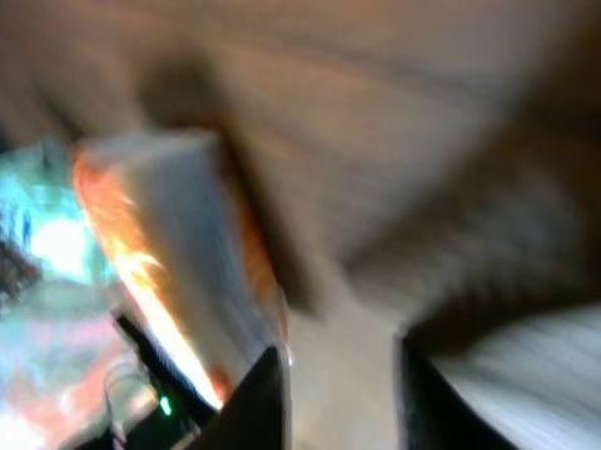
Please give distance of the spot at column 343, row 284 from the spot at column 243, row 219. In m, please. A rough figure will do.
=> ~0.03 metres.
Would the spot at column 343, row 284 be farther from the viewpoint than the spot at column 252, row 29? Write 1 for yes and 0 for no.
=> 1
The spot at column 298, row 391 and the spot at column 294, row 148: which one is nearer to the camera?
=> The spot at column 294, row 148.
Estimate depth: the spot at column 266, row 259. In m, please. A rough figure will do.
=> ~0.12 metres.
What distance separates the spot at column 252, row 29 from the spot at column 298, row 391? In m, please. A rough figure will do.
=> ~0.16 metres.
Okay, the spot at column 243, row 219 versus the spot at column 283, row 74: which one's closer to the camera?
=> The spot at column 283, row 74.
